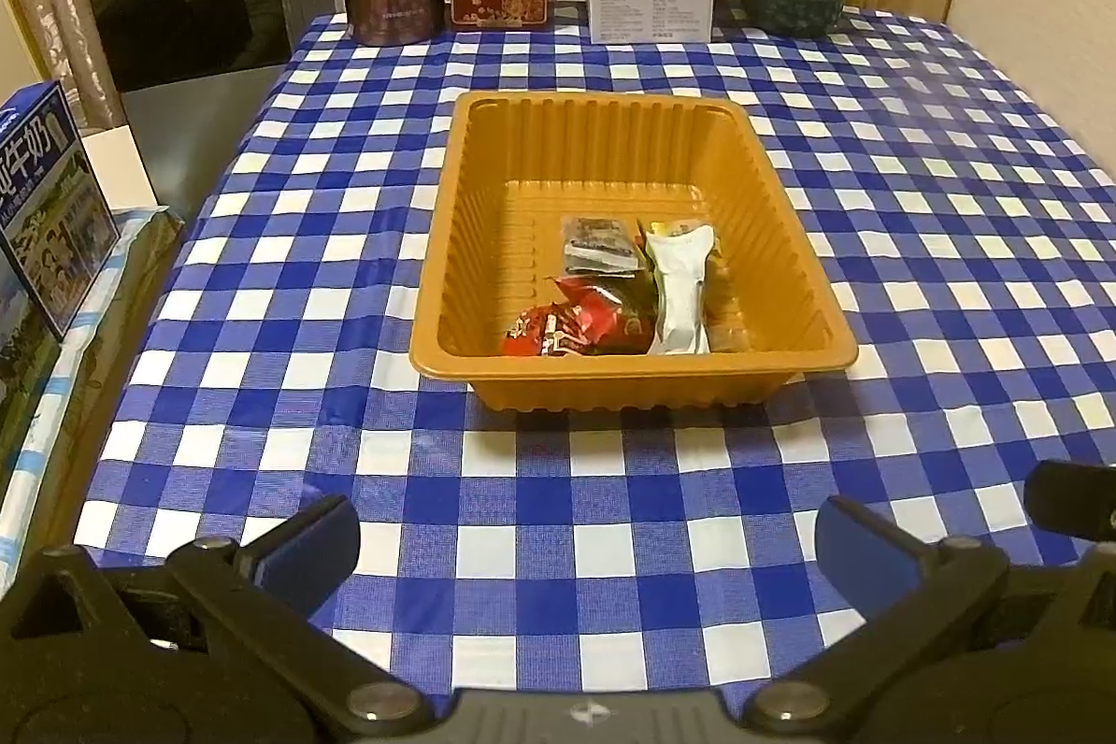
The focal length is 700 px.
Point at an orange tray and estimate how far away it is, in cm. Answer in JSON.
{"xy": [531, 160], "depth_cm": 51.4}
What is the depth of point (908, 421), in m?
0.372
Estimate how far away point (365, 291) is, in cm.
43.4
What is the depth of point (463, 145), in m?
0.439
